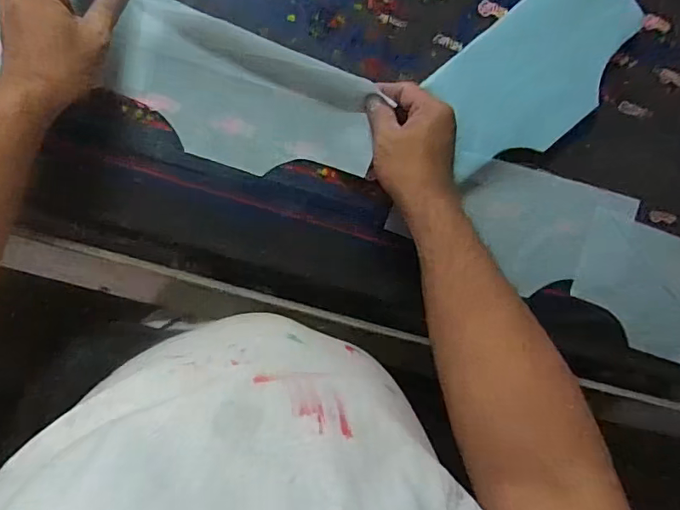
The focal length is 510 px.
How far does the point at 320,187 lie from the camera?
1.761ft

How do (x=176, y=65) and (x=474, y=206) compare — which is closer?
(x=176, y=65)

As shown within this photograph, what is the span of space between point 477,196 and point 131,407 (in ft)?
1.33

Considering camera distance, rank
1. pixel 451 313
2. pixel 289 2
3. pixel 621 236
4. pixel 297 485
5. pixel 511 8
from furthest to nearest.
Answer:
pixel 621 236, pixel 511 8, pixel 289 2, pixel 451 313, pixel 297 485

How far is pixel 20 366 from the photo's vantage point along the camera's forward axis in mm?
442

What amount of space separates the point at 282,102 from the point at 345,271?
0.629 feet

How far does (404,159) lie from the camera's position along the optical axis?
17.65 inches

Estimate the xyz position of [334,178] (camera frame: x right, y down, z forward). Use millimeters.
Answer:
(-8, -81, 533)

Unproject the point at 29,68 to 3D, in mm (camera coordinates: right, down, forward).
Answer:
(-241, -145, 368)

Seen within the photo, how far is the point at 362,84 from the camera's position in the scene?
1.631ft

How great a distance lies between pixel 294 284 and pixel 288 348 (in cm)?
19.1

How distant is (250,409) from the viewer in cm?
30.6

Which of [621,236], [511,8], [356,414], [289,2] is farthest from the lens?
[621,236]

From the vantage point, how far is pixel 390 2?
0.53 meters

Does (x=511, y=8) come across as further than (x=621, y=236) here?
No

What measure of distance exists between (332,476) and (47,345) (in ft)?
1.08

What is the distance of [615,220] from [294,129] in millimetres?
384

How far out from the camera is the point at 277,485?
27.2 cm

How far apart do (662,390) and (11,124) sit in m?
0.83

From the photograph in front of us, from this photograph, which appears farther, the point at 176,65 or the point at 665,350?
the point at 665,350

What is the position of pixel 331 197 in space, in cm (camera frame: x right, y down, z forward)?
(-1.1, -6.1, 54.1)

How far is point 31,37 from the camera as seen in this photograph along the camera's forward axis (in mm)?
368

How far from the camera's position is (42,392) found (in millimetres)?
455
